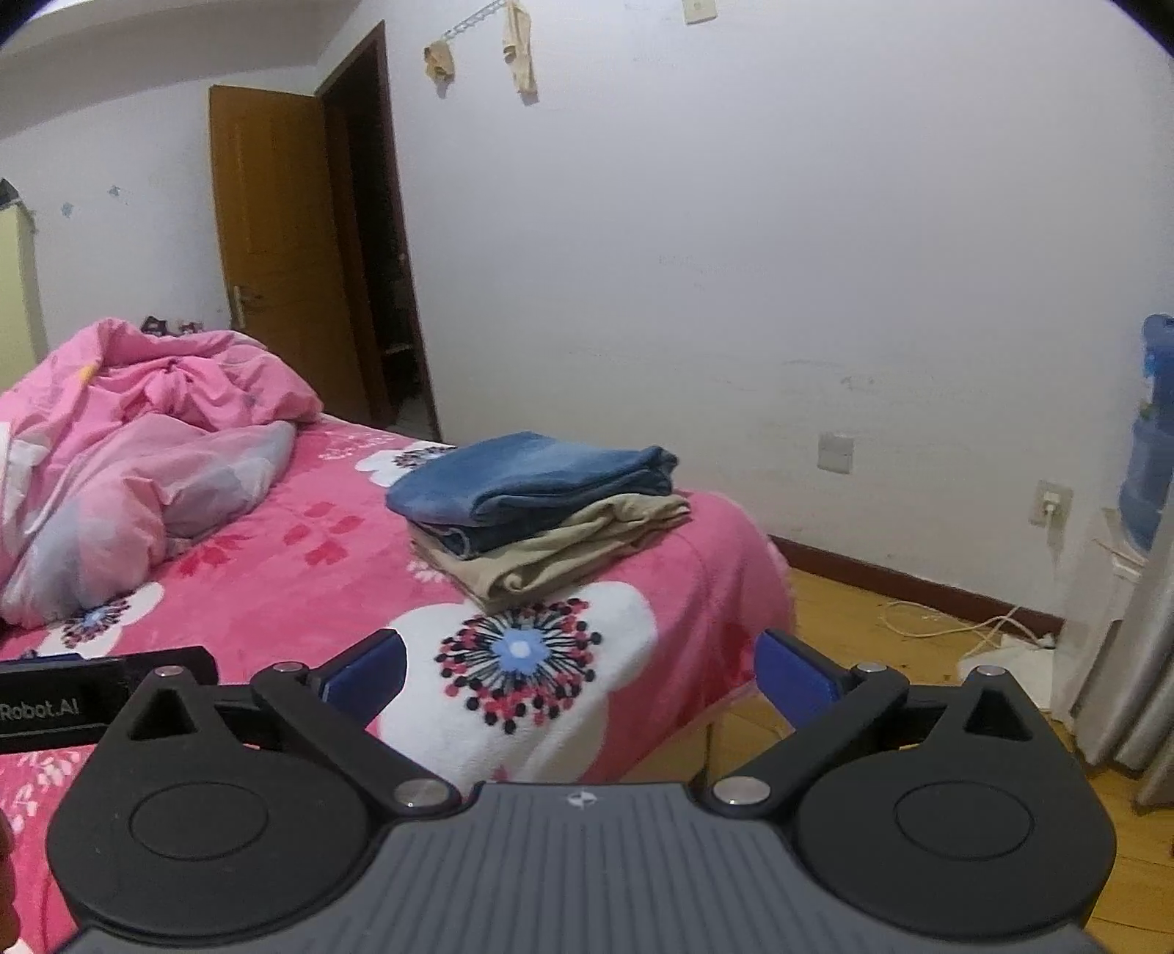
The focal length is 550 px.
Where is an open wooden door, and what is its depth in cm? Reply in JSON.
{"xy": [279, 243], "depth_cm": 207.3}
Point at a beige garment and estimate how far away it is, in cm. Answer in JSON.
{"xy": [573, 551], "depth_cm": 46.9}
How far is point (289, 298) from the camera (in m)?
2.215
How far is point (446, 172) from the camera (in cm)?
163.9
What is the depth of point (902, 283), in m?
0.877
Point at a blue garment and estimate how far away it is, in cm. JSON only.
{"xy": [529, 478], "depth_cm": 48.8}
